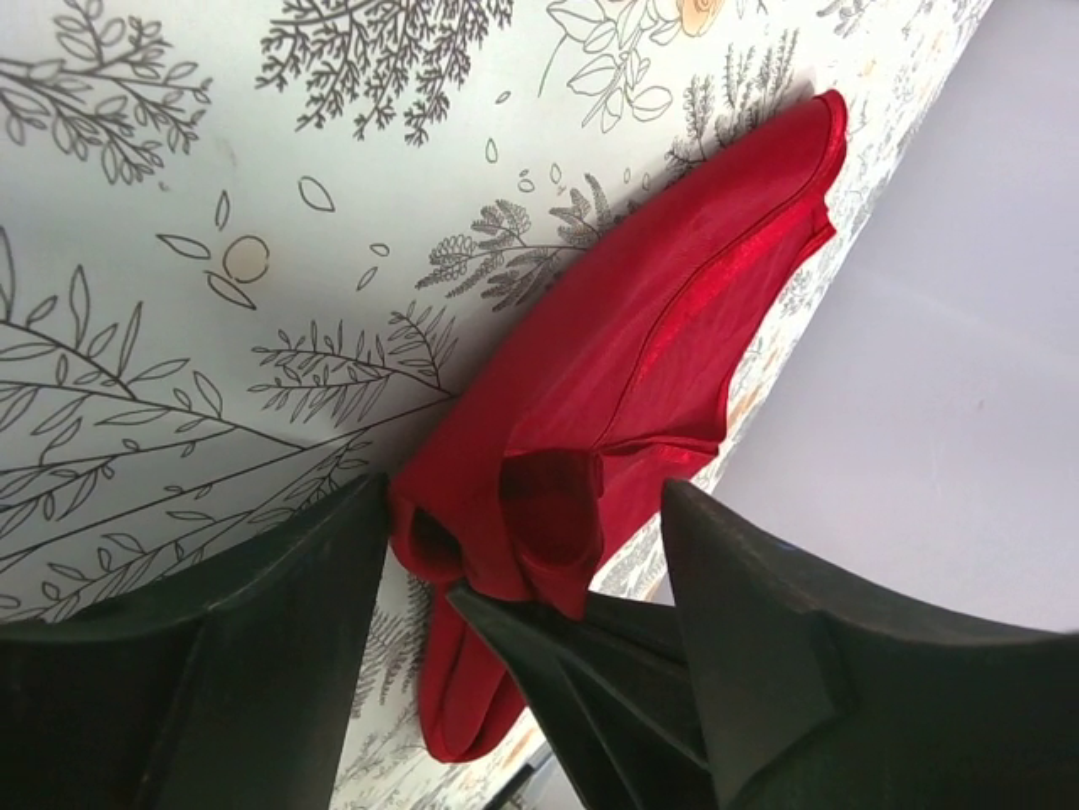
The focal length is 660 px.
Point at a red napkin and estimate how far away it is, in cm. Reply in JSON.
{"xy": [601, 400], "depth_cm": 19.1}
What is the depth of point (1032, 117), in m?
0.518
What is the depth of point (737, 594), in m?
0.094
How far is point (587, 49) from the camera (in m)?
0.131
